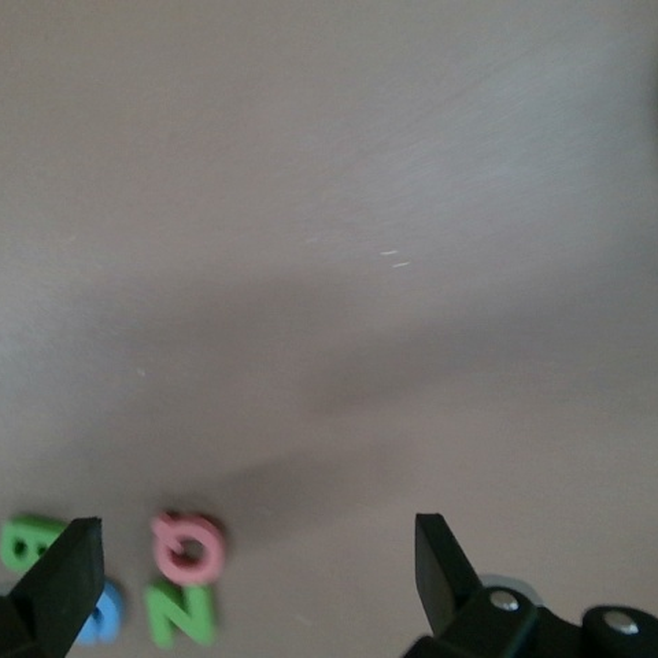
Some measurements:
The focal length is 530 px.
Along where the gripper points, the separation between its tips and the green letter @ (185, 609) is 8.7 cm.
The arm's lateral step to align the jaws with the pink letter @ (173, 531) is 4.7 cm left.
Depth-wise, along the approach, the pink letter @ (173, 531) lies in front of the fingers by 8.7 cm.
The lateral and vertical move bringing the gripper in line with the green letter @ (185, 609) is 4.2 cm left and 8.8 cm down.
In the end effector frame, the vertical misalignment between the approach axis and the pink letter @ (173, 531) is 4.7 cm down.
